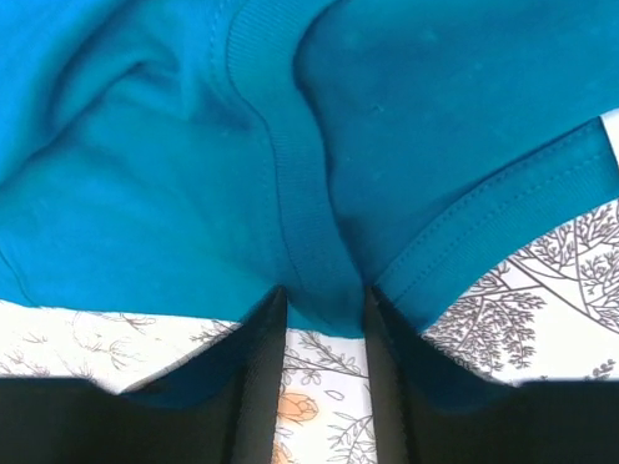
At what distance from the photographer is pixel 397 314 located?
115 millimetres

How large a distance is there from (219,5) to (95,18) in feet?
0.093

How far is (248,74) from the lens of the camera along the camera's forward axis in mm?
120

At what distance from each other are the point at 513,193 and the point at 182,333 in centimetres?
12.7

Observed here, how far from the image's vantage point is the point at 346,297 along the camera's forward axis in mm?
153

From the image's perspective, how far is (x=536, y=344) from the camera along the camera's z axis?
0.155m

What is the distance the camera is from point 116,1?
0.364 feet

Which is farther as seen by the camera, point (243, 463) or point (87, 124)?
point (87, 124)

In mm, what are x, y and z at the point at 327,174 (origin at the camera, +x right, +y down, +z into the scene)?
(5, -16, 138)

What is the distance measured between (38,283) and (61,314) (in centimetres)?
2.1

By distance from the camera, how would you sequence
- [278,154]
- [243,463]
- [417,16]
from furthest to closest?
1. [278,154]
2. [417,16]
3. [243,463]

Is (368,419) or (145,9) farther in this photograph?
(368,419)

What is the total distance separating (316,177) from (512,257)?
62 millimetres

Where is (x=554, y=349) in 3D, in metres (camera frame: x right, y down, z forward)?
(0.079, 0.038, 0.154)

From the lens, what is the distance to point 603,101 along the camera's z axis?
11.0 centimetres

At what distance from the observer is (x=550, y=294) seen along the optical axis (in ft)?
0.473

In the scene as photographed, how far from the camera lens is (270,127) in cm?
13.1

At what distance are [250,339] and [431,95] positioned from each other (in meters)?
0.072

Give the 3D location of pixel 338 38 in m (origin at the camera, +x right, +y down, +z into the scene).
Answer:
(0.007, -0.047, 0.118)

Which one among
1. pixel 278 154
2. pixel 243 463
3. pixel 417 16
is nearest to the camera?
pixel 243 463

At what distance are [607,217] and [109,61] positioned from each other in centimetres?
13.6

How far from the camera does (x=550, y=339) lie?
0.152 m

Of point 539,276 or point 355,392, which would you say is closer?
point 539,276
